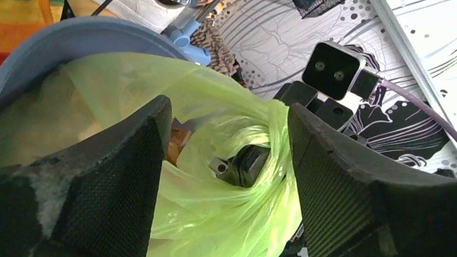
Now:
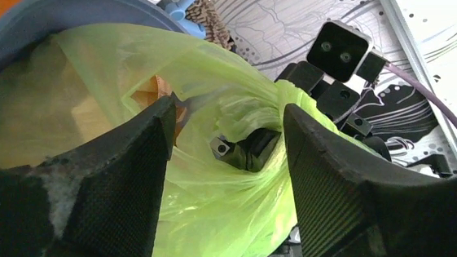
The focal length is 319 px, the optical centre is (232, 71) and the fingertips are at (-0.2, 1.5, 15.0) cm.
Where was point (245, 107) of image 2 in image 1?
[236, 126]
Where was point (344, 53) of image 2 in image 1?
[338, 71]
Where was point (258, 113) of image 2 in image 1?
[248, 131]
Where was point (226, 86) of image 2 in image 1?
[223, 108]
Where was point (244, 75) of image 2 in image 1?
[237, 96]
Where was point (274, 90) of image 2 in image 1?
[264, 110]
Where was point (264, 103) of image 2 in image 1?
[254, 121]
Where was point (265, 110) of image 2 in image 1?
[254, 128]
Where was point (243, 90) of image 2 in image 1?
[236, 111]
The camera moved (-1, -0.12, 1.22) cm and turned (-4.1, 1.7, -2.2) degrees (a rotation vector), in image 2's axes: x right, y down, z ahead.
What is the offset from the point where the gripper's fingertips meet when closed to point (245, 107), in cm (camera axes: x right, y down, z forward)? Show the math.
Same point in image 1: (236, 126)
Lens distortion: small
With the camera's turn undone = (236, 126) rotated by (4.1, -1.7, 2.2) degrees = (225, 103)
Disparity in x = 225 - 245 = -20 px
Pixels from centre = 225 - 232 = -7 px
Depth = (focal length * move right - pixels from centre * move ahead) / disparity = (319 * (-1) - (-7) * 1.22) / (-20) = (-319 - (-8.54)) / (-20) = -310.46 / (-20) = 15.5 cm
Right of the camera = (x - centre x) * depth / focal length = (245 - 232) * 15.5 / 319 = 0.6 cm
Down from the camera = (y - centre y) * depth / focal length = (107 - 71) * 15.5 / 319 = 1.7 cm
Offset = (right, down, depth) - fingertips = (0.6, 1.7, 15.5) - (-0.2, 1.5, 15.0) = (0.8, 0.2, 0.5) cm
Between the fingers? yes
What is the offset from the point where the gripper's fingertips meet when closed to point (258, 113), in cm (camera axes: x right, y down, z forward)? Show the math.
Same point in image 1: (248, 131)
Lens distortion: small
With the camera's turn undone = (248, 131) rotated by (4.1, -1.7, 2.2) degrees = (237, 108)
Disparity in x = 237 - 258 = -21 px
Pixels from centre = 237 - 232 = 5 px
Depth = (focal length * move right - pixels from centre * move ahead) / disparity = (319 * (-1) - 5 * 1.22) / (-21) = (-319 - 6.1) / (-21) = -325.1 / (-21) = 15.5 cm
Right of the camera = (x - centre x) * depth / focal length = (258 - 232) * 15.5 / 319 = 1.3 cm
Down from the camera = (y - centre y) * depth / focal length = (113 - 71) * 15.5 / 319 = 2.0 cm
Offset = (right, down, depth) - fingertips = (1.3, 2.0, 15.5) - (-0.2, 1.5, 15.0) = (1.5, 0.5, 0.5) cm
Between the fingers? yes
